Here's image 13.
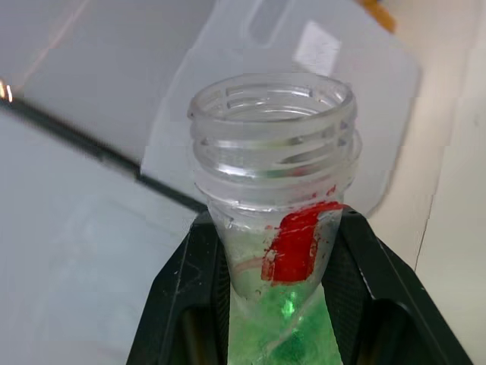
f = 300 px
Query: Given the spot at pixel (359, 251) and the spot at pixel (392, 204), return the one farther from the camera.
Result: The spot at pixel (392, 204).
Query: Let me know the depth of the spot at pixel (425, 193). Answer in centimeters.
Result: 27 centimeters.
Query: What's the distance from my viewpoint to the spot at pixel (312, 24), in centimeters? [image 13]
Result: 29 centimeters.
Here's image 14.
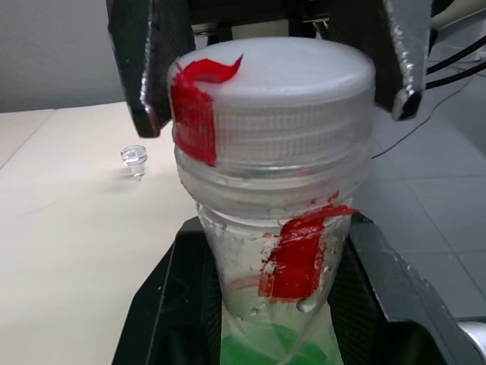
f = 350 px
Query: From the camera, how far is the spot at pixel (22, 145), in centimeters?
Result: 48 centimeters.
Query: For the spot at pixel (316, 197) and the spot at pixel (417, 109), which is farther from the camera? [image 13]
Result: The spot at pixel (417, 109).
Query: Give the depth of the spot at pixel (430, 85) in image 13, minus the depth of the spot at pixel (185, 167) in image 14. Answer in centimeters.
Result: 29 centimeters.
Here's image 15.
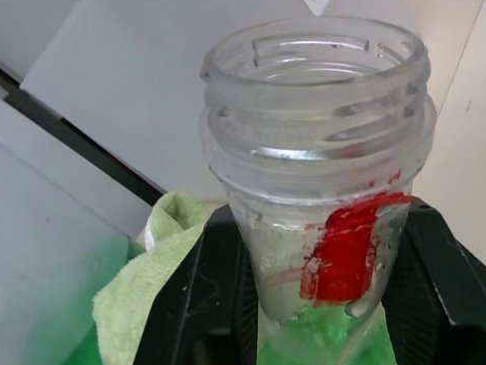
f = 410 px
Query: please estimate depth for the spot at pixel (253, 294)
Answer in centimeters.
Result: 7 centimeters.
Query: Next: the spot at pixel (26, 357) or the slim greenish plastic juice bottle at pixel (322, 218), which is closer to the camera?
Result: The slim greenish plastic juice bottle at pixel (322, 218).
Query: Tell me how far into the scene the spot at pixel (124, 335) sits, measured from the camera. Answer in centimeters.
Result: 29 centimeters.
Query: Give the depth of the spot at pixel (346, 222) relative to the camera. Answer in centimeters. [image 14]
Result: 6 centimeters.
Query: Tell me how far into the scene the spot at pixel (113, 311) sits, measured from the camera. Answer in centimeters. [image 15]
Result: 31 centimeters.
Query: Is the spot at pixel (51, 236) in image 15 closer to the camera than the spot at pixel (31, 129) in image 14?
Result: Yes.
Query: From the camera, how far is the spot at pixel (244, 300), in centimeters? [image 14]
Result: 7 centimeters.
